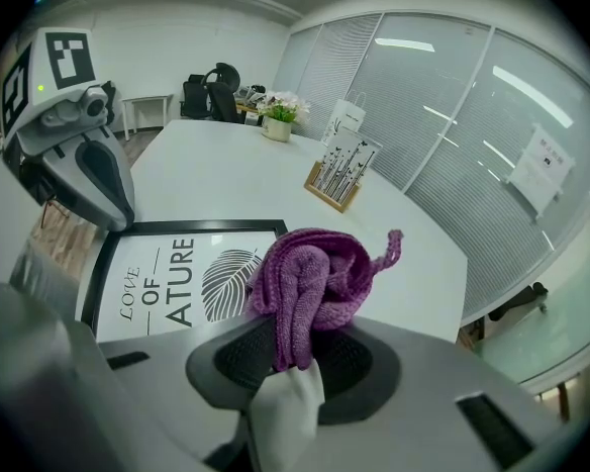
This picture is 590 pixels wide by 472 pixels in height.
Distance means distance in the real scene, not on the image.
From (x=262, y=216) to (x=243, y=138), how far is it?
407mm

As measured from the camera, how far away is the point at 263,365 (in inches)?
3.07

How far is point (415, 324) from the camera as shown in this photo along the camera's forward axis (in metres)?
0.155

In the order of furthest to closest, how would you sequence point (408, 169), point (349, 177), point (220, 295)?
point (408, 169) → point (349, 177) → point (220, 295)

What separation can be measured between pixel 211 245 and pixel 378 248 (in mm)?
252

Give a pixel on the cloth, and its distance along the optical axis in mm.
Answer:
(314,277), 85 mm

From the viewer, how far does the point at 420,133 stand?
81.2 centimetres

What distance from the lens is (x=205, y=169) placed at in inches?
9.82

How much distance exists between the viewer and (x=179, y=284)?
0.107m

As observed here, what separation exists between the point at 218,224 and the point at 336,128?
88.7 cm

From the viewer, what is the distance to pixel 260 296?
0.309 ft

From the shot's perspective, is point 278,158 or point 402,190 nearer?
point 278,158

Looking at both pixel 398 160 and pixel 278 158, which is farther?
pixel 398 160

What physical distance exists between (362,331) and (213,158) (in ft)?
1.241

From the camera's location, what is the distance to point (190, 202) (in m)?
0.180

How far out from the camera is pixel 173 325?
0.084 metres

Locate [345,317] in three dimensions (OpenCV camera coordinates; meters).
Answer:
(0.027, 0.044, 0.075)

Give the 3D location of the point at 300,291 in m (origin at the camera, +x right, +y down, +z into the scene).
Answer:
(0.003, 0.033, 0.088)
